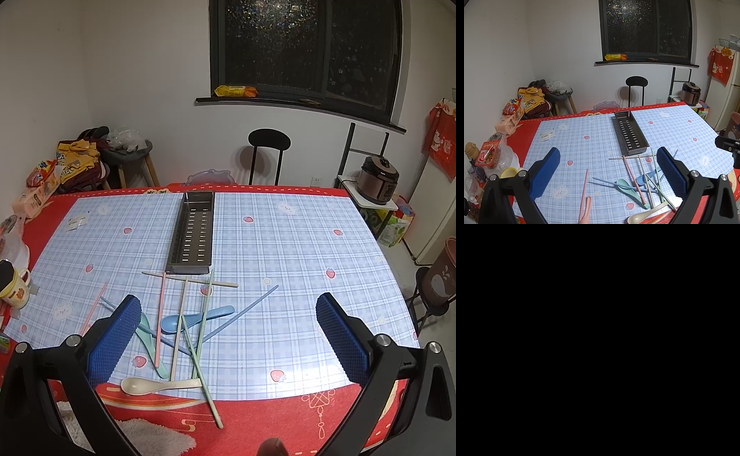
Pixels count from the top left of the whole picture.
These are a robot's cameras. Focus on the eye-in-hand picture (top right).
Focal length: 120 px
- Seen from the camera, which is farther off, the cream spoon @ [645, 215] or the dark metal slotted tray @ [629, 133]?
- The dark metal slotted tray.
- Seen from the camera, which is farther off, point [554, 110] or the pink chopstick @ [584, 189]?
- Point [554, 110].
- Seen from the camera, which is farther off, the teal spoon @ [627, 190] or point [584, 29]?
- Point [584, 29].
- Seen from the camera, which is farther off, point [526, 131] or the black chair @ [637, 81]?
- The black chair @ [637, 81].
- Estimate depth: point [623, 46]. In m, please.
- 1.313m.
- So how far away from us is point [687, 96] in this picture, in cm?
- 125.6cm.
